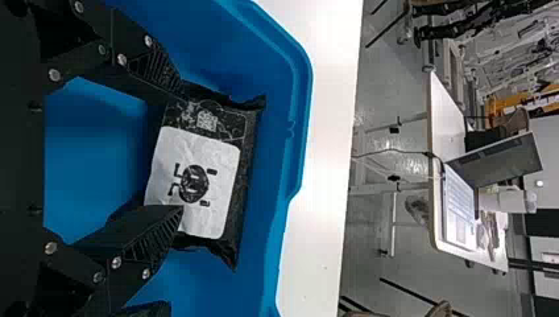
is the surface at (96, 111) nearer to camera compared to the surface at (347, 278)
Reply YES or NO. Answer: YES
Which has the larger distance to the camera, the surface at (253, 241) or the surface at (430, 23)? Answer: surface at (430, 23)
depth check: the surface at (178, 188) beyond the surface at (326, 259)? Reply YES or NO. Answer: NO
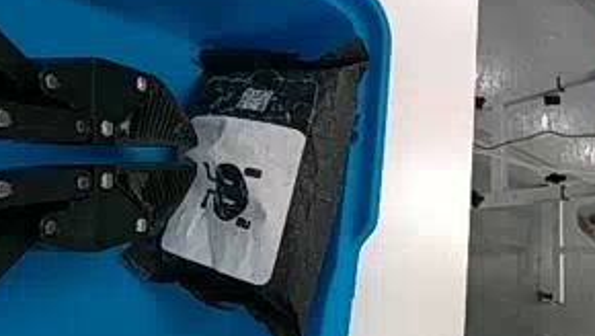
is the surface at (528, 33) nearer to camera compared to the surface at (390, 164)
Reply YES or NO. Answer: NO
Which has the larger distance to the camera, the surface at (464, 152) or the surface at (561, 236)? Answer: surface at (561, 236)
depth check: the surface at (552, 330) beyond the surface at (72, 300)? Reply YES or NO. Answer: YES
